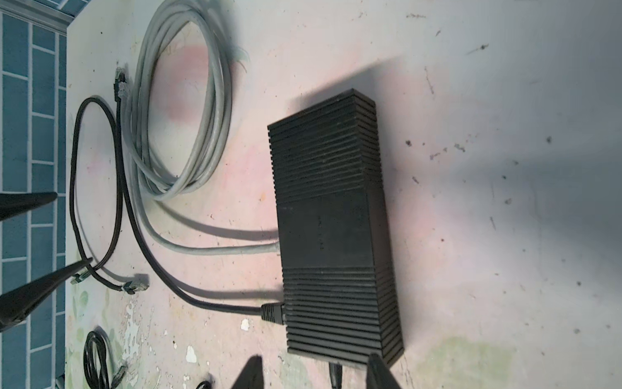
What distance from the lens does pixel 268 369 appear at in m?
0.22

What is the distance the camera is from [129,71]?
393 millimetres

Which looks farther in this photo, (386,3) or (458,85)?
(386,3)

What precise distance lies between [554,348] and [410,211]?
0.08m

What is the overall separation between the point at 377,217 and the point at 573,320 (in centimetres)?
9.1

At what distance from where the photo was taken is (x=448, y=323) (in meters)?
0.14

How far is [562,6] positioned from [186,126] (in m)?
0.30

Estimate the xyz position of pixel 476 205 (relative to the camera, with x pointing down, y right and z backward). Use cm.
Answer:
(0.5, 8.2, -13.8)

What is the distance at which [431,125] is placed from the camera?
0.15 metres

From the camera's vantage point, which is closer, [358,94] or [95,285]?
[358,94]

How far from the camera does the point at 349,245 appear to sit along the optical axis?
0.15 meters

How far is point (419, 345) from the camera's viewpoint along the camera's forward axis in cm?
15.2

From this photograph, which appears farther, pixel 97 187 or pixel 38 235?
pixel 38 235

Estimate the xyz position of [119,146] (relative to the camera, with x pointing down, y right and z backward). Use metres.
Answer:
(-0.062, -0.268, -0.394)

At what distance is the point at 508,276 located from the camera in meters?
0.13

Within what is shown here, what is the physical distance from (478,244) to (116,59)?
50.9cm

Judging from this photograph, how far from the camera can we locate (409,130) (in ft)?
0.53

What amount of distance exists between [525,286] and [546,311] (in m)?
0.01

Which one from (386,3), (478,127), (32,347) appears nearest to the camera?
(478,127)

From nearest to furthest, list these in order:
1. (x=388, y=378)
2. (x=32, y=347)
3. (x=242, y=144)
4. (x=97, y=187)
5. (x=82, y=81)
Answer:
1. (x=388, y=378)
2. (x=242, y=144)
3. (x=97, y=187)
4. (x=82, y=81)
5. (x=32, y=347)

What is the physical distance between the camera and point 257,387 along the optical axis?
0.08 meters

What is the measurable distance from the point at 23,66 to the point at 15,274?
0.39m

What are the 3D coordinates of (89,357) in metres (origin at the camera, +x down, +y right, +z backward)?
(0.256, -0.371, -0.454)
